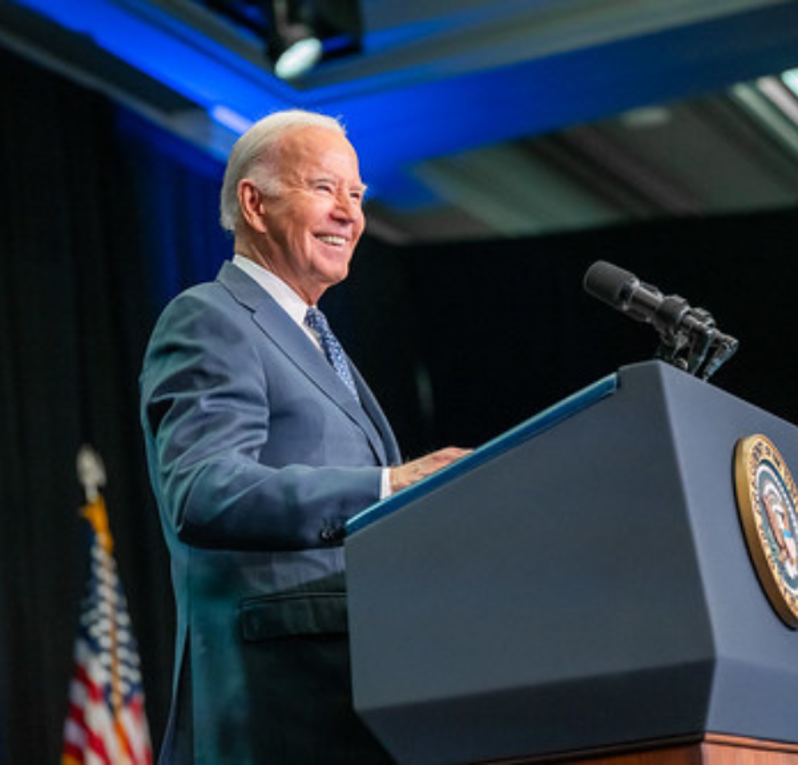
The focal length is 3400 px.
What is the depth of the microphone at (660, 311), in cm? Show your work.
Edges: (583, 276), (732, 356)
Real size parallel to the image plane ≈ 19.6 cm
Size in pixels = √((732 − 583)² + (356 − 276)²) = 169 px
Distance from the camera = focal length × real size / size in pixels = 3400 × 19.6 / 169 = 394.3 cm
